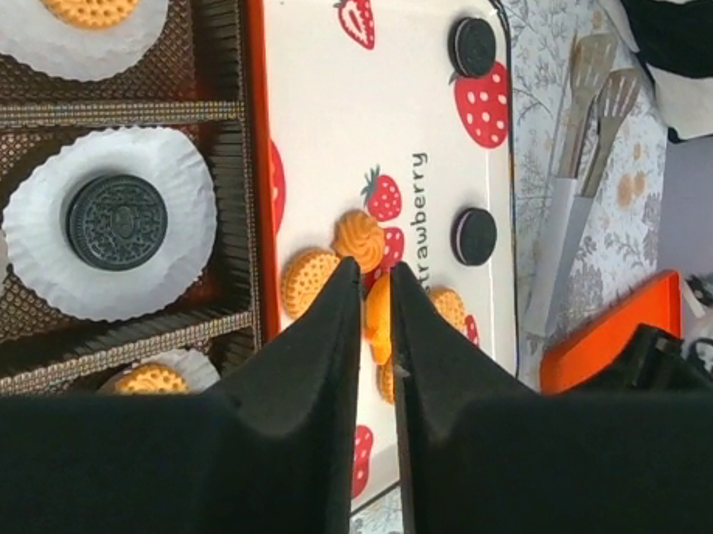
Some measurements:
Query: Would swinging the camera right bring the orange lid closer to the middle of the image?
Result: yes
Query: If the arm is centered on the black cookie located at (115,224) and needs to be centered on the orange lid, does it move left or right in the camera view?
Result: right
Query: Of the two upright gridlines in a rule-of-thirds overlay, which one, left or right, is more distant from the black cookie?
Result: right
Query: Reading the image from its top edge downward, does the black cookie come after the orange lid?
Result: no
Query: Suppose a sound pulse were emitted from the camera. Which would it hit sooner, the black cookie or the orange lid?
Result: the black cookie
